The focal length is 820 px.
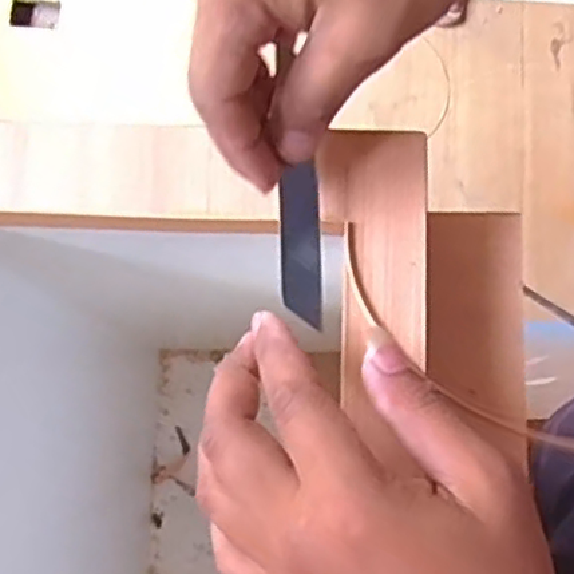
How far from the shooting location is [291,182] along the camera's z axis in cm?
29.3

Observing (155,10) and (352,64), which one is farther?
(155,10)

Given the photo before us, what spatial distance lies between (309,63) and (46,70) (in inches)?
62.64

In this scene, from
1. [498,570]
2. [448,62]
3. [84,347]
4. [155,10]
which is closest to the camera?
[498,570]

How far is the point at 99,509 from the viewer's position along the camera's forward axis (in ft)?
2.641

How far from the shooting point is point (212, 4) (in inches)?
9.74

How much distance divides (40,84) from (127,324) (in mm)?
1078

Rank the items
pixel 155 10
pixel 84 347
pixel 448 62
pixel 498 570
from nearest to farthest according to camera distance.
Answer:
pixel 498 570 → pixel 84 347 → pixel 448 62 → pixel 155 10

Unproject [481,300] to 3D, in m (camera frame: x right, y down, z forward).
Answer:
(0.086, 0.006, 0.357)

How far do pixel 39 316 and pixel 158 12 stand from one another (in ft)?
3.748

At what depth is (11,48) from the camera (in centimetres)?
169.2

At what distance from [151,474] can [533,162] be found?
3.604 feet

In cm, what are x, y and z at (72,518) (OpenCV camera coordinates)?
(-20.6, 22.3, 79.9)

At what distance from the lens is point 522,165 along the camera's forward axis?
63.12 inches

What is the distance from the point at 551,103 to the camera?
1605 millimetres

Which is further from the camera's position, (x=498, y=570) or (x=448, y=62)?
(x=448, y=62)

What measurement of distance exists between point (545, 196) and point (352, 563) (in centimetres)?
149.5

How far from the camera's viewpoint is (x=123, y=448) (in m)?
0.812

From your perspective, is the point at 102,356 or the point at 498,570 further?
the point at 102,356

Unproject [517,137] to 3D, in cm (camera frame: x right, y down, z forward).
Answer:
(45.6, -29.7, 160.3)

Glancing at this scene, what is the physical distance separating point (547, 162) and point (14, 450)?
119.9 centimetres

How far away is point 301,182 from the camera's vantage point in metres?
0.294

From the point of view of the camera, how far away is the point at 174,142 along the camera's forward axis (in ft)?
1.058
